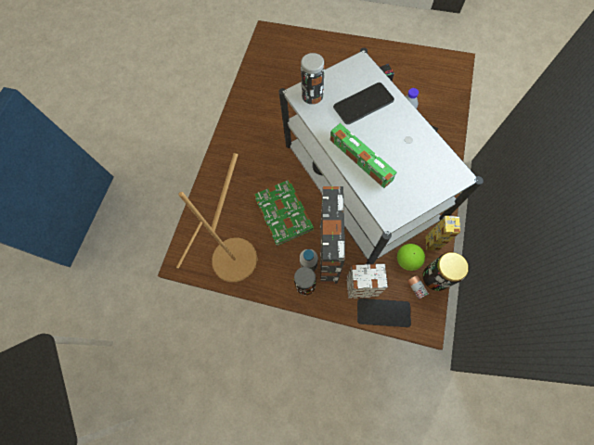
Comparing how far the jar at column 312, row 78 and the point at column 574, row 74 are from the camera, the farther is the point at column 574, row 74.
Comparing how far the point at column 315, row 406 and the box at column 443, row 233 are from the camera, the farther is the point at column 315, row 406.
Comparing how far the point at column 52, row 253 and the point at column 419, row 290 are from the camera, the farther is the point at column 52, row 253.
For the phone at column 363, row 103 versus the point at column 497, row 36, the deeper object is the point at column 497, row 36.
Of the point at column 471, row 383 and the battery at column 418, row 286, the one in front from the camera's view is the battery at column 418, row 286.
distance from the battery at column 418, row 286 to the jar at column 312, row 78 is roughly 65.0 centimetres
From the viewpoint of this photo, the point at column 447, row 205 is 100.4 centimetres away.
